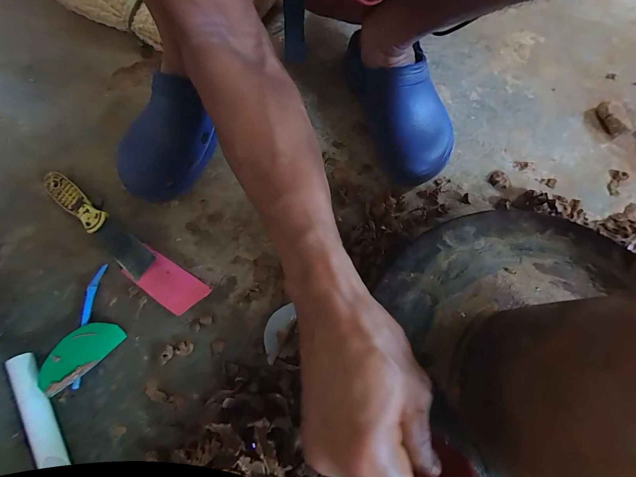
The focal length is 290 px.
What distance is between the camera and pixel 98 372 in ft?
1.064

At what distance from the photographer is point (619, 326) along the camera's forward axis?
15.1 centimetres

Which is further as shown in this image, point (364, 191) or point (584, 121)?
point (584, 121)

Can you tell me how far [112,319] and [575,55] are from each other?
82.8 cm

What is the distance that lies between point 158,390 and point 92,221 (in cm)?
22.3

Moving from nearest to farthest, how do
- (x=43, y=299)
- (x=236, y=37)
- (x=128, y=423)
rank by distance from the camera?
1. (x=236, y=37)
2. (x=128, y=423)
3. (x=43, y=299)

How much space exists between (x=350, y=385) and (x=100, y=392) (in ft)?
1.048

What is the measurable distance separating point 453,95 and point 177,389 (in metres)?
0.570

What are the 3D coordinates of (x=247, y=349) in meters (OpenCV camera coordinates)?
(-0.081, 0.128, 0.334)

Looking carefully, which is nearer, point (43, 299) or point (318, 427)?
point (318, 427)

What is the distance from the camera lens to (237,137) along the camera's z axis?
8.78 inches

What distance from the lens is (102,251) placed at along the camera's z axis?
0.362m

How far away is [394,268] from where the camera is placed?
281 millimetres

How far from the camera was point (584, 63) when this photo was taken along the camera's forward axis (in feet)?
1.665

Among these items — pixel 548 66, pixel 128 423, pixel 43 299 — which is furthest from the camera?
pixel 548 66

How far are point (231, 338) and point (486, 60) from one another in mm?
595

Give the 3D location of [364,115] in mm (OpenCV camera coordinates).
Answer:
(69, -183, 432)

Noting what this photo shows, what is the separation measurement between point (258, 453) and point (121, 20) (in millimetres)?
639

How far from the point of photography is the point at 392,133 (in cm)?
40.6

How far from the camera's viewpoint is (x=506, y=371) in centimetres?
19.8

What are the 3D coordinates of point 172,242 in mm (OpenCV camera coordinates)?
(-187, 5, 371)

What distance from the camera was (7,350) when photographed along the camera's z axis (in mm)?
330

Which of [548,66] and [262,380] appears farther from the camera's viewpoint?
[548,66]
